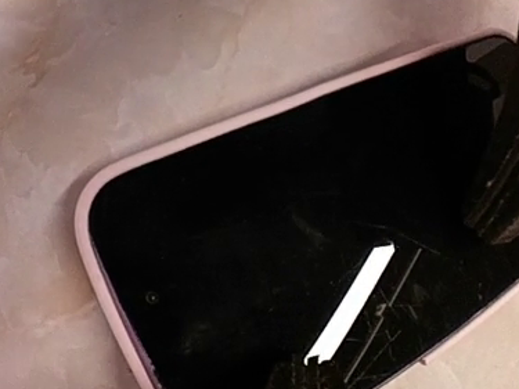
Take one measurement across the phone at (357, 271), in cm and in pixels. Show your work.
True size: about 7.2 cm
Edges: (273, 104), (405, 367)
Size in the image = sqrt((405 - 273)^2 + (367 - 104)^2) = 294 px
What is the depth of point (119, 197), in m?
0.101
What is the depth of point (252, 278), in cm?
10.4
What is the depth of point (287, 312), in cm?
10.4
